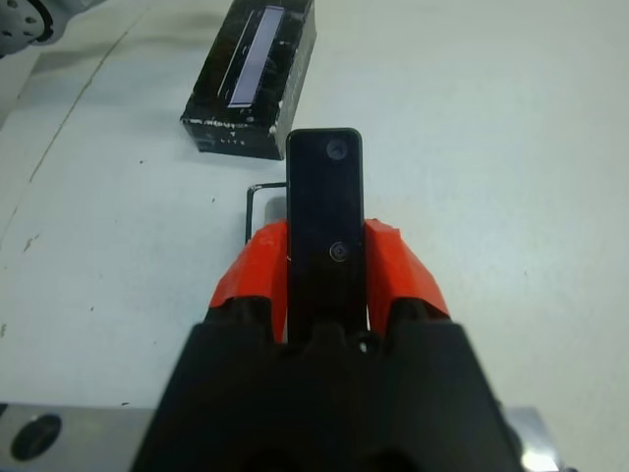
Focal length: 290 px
Estimate the distance from the camera to the spot at (575,309). Answer in inches. Round it. Tell me briefly.
I'd say 6 inches.
Tell me the distance from the viewpoint to the spot at (358,265). Answer in inches. Round it. Tell me briefly.
Roughly 4 inches from the viewpoint.
the depth at the spot at (291,308)? Answer in inches. Round it. Tell me briefly.
The spot at (291,308) sits about 4 inches away.
Along the viewing direction, how far away is the spot at (614,131)? Answer in inches. Round it. Tell me briefly.
Looks like 7 inches.
The spot at (291,308) to the spot at (565,272), how far? Answer in inches. Round it. Tell me briefly.
Close to 5 inches.
